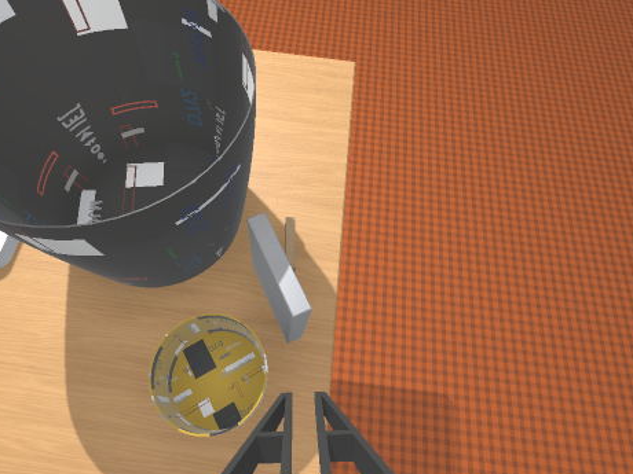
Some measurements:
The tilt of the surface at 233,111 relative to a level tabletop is 83 degrees.
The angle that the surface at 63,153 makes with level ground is 81 degrees.
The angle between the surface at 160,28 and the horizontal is 85 degrees.
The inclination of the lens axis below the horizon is 65 degrees.
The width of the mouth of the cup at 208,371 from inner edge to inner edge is 0.084 meters.
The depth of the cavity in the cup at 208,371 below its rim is 0.062 meters.
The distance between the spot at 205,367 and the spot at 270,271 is 0.127 meters.
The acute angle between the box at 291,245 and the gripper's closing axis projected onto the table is 89 degrees.
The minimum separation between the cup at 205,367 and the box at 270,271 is 0.025 meters.
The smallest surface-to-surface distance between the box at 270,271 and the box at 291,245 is 0.011 meters.
